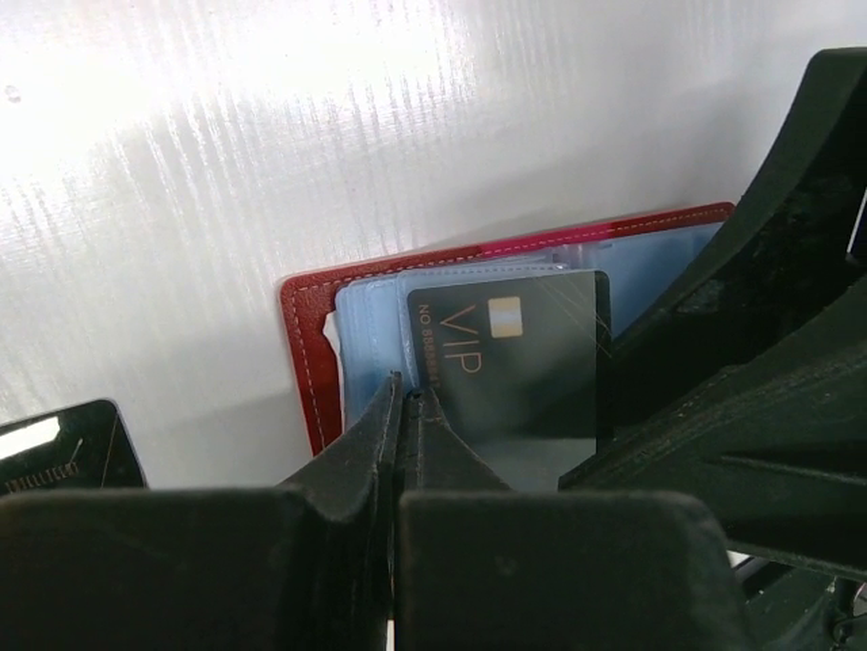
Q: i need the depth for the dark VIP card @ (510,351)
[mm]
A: 147 mm.
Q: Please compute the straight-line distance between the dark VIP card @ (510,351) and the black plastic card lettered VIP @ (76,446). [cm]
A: 11.2 cm.
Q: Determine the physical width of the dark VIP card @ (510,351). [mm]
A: 54 mm.
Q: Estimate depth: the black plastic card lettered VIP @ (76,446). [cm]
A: 12.7 cm.
